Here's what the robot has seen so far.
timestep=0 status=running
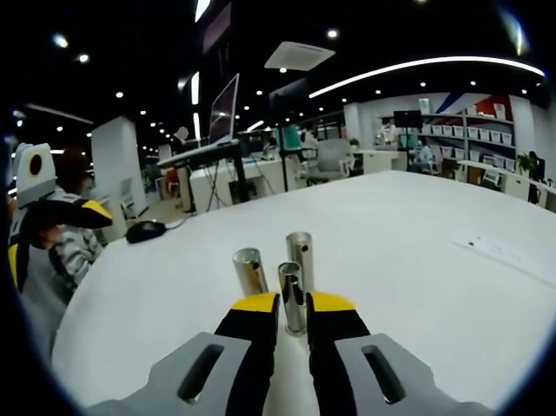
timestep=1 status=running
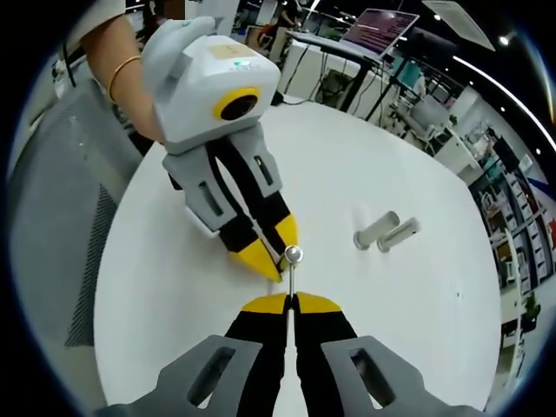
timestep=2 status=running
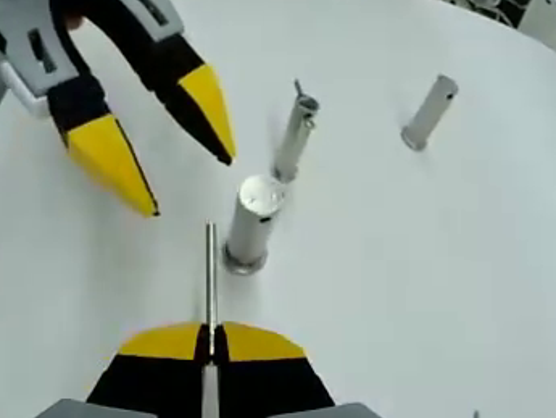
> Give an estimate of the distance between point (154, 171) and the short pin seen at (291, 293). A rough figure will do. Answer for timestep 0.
around 5873 mm
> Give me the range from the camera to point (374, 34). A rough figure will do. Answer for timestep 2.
around 363 mm
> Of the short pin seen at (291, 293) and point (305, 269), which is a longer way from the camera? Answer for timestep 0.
point (305, 269)
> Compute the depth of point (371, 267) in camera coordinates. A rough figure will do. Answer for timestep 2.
around 206 mm
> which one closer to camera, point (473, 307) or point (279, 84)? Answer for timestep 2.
point (473, 307)
